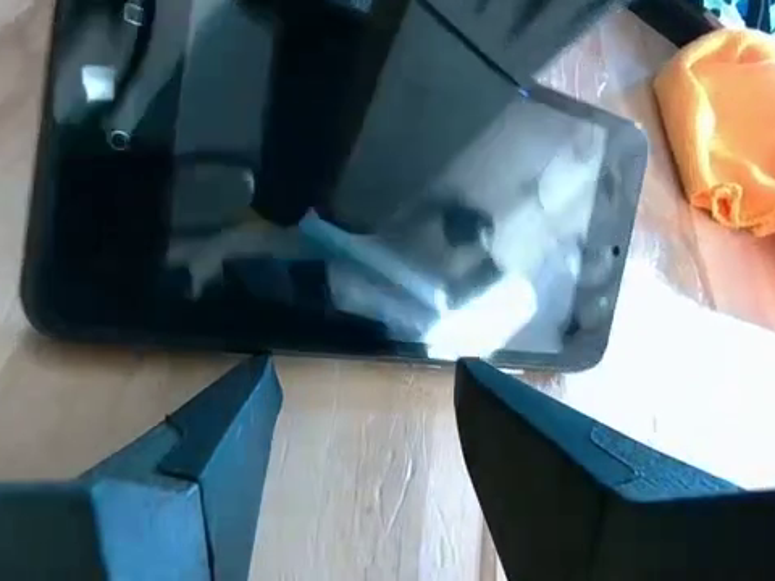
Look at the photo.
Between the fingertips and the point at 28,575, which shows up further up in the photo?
The fingertips are further up in the photo.
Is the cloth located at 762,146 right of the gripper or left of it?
I'm going with right.
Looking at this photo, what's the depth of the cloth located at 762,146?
About 27.5 cm.
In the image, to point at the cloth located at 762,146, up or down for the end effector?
Should be up.
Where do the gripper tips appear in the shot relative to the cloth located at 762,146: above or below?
The gripper tips appear below the cloth located at 762,146 in the shot.
